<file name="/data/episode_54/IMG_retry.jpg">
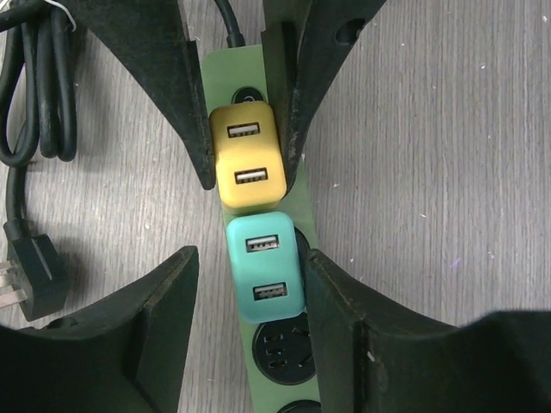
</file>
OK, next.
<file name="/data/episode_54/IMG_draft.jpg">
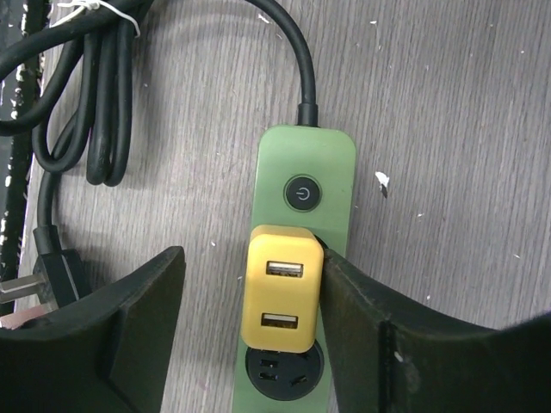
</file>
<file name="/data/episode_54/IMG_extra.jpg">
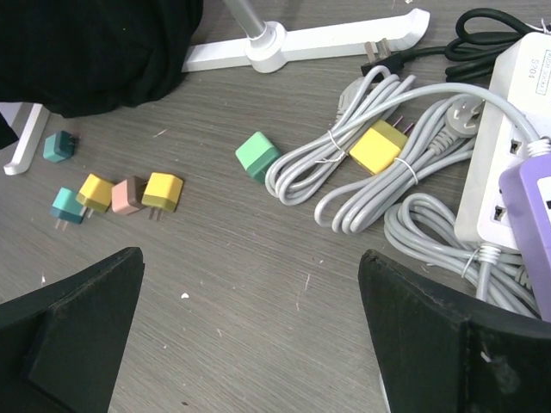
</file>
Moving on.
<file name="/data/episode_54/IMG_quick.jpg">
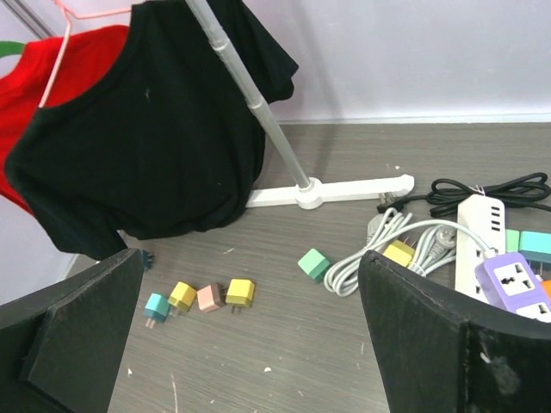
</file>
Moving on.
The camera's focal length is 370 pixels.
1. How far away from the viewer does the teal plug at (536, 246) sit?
roughly 52.2 centimetres
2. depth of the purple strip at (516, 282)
roughly 45.2 centimetres
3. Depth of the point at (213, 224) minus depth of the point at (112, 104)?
roughly 26.8 centimetres
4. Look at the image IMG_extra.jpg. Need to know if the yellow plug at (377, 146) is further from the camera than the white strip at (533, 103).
yes
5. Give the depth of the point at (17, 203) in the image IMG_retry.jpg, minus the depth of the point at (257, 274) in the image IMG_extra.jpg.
-20.6 centimetres
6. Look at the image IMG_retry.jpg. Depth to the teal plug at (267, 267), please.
roughly 13.8 centimetres
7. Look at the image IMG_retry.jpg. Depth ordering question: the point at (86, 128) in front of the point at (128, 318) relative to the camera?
no
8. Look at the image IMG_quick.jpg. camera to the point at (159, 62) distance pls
roughly 49.4 centimetres
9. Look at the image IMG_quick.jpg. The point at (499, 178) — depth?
roughly 62.3 centimetres
